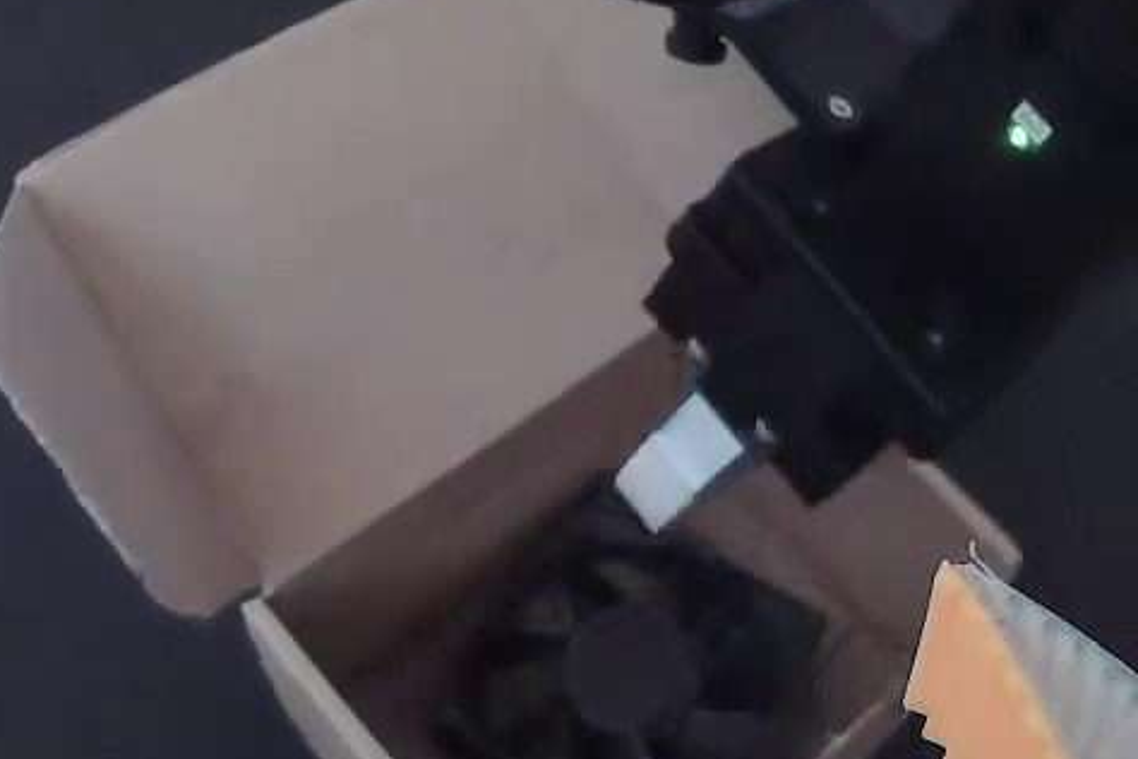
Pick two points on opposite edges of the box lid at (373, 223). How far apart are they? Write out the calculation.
Real size ≈ 12.7 cm
Edge pixels: (257, 49), (509, 426)
Size in the image = √((509 - 257)² + (426 - 49)²) = 453 px
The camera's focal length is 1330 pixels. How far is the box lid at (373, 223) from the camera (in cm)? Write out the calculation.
Distance from the camera = focal length × real size / size in the image = 1330 × 12.7 / 453 = 37.3 cm
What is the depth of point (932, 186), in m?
0.225
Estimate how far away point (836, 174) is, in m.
0.240
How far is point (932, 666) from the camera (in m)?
0.123
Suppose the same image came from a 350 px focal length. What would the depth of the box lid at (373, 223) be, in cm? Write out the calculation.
Distance from the camera = focal length × real size / size in the image = 350 × 12.7 / 453 = 9.8 cm
